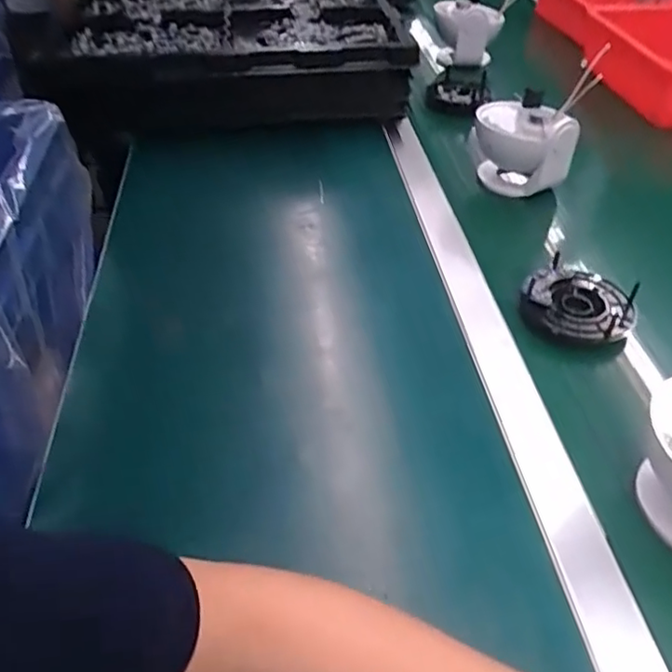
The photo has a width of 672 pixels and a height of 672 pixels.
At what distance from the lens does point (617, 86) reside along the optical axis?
0.84 meters

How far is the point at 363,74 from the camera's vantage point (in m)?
0.80

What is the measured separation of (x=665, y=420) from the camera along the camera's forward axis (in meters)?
0.41

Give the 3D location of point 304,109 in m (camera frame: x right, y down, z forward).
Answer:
(-0.042, -0.306, 0.823)

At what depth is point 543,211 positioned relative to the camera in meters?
0.74

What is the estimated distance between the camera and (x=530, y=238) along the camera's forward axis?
750 millimetres

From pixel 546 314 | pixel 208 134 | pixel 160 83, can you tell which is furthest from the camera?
pixel 208 134

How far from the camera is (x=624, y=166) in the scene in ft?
3.35

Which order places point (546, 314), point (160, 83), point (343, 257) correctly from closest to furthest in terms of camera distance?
point (546, 314) → point (343, 257) → point (160, 83)

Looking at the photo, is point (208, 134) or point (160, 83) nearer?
point (160, 83)

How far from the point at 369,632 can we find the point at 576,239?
1.06 meters

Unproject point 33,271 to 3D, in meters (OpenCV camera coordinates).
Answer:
(-0.245, -0.052, 0.493)

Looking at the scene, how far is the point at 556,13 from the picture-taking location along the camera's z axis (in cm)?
117.1

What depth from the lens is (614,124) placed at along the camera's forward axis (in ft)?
3.09

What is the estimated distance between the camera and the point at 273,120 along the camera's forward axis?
32.35 inches

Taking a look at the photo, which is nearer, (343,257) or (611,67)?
(343,257)

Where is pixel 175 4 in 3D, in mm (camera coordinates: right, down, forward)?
(-266, -549, 1010)

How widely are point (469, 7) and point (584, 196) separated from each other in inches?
15.51

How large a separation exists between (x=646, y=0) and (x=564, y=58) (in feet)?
0.76

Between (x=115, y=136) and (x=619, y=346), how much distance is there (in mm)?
815

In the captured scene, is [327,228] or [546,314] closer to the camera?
[546,314]

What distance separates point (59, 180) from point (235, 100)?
0.28 meters

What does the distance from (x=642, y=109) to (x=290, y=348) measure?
66.2 centimetres
